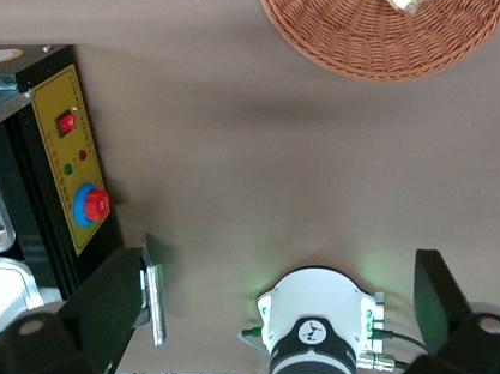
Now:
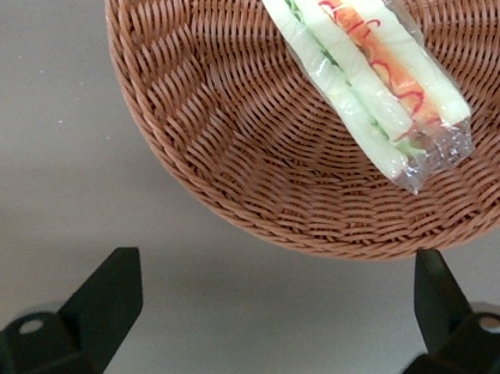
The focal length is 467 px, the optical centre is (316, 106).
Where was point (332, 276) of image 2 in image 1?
[357, 106]
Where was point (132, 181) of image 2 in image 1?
[239, 39]
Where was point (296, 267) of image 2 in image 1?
[335, 100]
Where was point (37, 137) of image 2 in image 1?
[183, 9]
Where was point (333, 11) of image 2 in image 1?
out of view
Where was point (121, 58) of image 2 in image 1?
out of view
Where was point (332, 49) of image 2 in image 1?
out of view
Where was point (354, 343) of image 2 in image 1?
[368, 153]
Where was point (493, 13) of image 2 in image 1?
out of view
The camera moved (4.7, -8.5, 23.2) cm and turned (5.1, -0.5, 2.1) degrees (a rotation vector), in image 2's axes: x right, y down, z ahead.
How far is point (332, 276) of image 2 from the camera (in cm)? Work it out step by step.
Same point in image 1: (357, 106)
Lens distortion: small
With the camera's turn undone = (357, 106) rotated by (-5.1, 0.5, -2.1) degrees = (362, 146)
Shift in y = 146 - 276 = -130 px
Pixels from centre = 146 - 106 = 40 px
Depth = (focal length * move down - pixels from centre * move ahead) / shift = (467 * (-8.5) - 40 * 23.2) / (-130) = (-3969.5 - 928) / (-130) = -4897.5 / (-130) = 37.7 cm
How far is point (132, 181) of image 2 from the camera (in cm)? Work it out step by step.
Same point in image 1: (239, 39)
Lens distortion: small
With the camera's turn undone = (239, 39) rotated by (-5.1, 0.5, -2.1) degrees = (242, 84)
Shift in x = 242 - 132 = 110 px
Pixels from centre = 242 - 316 = -74 px
Depth = (focal length * move right - pixels from centre * move ahead) / shift = (467 * 4.7 - (-74) * 23.2) / 110 = (2194.9 - (-1716.8)) / 110 = 3911.7 / 110 = 35.6 cm
